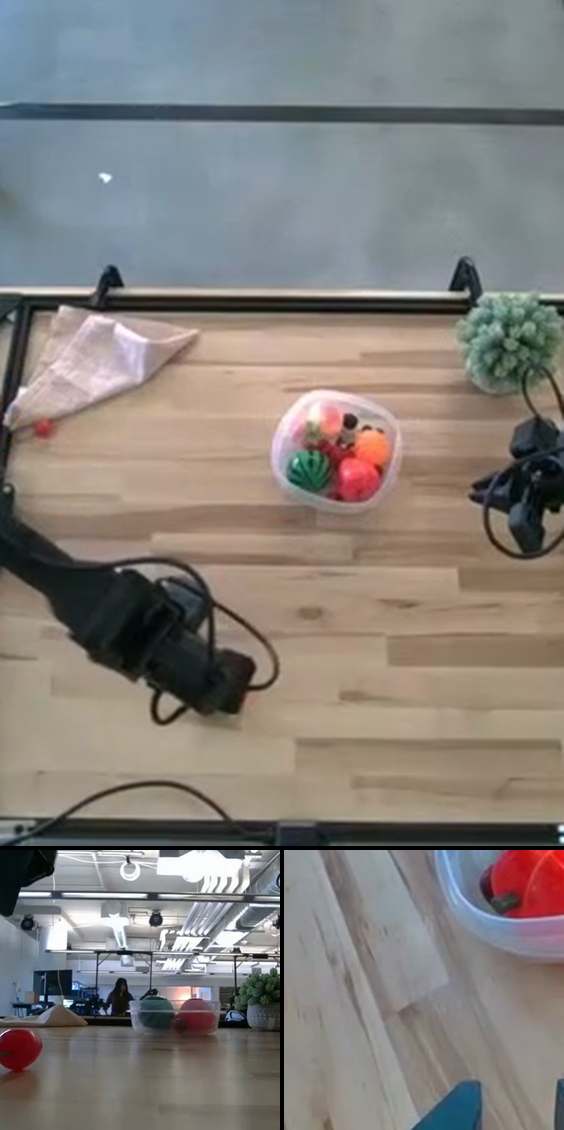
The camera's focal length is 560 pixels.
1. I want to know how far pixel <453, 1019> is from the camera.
29.4 centimeters
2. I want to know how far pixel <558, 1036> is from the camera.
26.6 centimeters
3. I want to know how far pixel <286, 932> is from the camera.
38.1 centimeters
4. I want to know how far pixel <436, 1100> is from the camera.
27.5 centimeters
